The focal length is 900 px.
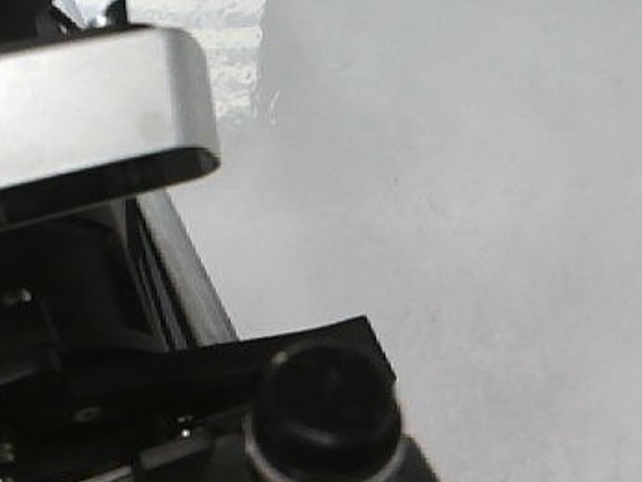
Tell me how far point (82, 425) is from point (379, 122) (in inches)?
11.26

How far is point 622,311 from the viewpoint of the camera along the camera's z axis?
316 millimetres

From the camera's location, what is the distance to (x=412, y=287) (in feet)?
1.242

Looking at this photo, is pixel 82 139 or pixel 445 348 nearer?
pixel 82 139

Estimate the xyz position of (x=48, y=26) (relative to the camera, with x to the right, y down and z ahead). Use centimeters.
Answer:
(-7.1, -5.6, 23.9)

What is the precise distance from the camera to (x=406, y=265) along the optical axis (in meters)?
0.387

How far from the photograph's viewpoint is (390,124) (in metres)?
0.438

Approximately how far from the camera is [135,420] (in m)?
0.188

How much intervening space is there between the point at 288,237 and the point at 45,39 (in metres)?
0.304

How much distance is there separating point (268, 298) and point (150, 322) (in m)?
0.233

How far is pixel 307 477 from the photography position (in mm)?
79

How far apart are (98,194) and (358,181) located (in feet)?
0.940

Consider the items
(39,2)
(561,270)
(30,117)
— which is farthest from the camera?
(561,270)

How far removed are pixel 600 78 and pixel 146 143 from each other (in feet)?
0.901

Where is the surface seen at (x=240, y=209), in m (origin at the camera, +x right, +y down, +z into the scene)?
(-0.042, -0.016, 0.475)

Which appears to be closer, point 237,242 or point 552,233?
point 552,233

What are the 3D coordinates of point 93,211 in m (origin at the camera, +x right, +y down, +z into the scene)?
(-0.050, -0.006, 0.197)

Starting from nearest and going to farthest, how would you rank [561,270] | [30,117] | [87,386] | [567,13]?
[30,117] → [87,386] → [561,270] → [567,13]

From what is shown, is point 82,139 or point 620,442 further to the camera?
point 620,442

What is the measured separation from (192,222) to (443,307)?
0.181 m

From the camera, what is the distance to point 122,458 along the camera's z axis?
0.183 metres

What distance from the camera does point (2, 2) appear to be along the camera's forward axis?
231 millimetres

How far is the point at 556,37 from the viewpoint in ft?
1.309
